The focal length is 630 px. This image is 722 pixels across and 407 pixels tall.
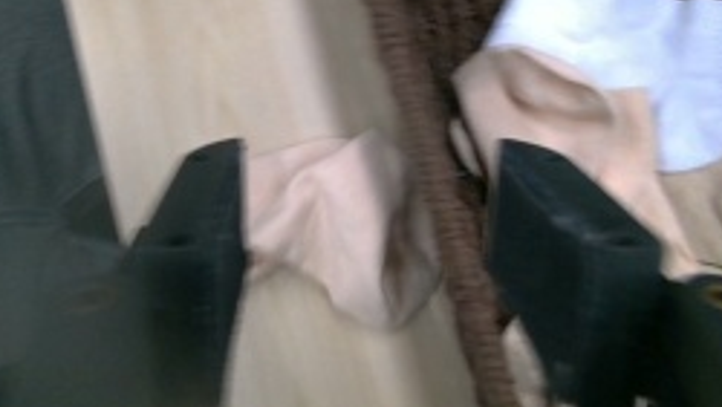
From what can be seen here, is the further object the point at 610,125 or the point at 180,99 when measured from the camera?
the point at 180,99

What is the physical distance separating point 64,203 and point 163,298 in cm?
41.4

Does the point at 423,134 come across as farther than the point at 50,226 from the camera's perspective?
No

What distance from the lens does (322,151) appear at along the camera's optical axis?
1.070ft

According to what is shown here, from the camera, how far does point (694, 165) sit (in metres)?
0.295

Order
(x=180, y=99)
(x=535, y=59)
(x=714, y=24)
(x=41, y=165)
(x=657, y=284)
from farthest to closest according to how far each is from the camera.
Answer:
1. (x=41, y=165)
2. (x=180, y=99)
3. (x=714, y=24)
4. (x=535, y=59)
5. (x=657, y=284)

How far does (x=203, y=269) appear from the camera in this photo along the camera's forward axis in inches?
2.81

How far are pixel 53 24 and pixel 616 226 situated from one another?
17.20 inches

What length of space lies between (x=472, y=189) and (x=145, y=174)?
171 mm

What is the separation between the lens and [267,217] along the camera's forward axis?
325 mm

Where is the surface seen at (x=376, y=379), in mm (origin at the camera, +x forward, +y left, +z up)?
(319, -7, -86)

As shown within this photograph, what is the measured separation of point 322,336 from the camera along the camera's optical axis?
32.1 centimetres

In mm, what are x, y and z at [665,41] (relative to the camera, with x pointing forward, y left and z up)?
(310, -147, 79)

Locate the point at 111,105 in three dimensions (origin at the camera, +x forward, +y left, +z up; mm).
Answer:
(334, 138, 54)

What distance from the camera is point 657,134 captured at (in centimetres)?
29.9

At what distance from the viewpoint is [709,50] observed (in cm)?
29.9

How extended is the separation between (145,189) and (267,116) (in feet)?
0.249

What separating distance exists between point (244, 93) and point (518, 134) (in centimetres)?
14.2

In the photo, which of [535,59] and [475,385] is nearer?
[535,59]

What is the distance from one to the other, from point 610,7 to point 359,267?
0.584 feet

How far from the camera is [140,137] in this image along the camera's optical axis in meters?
0.332

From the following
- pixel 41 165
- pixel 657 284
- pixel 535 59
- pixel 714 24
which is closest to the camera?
pixel 657 284

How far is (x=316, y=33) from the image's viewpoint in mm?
330
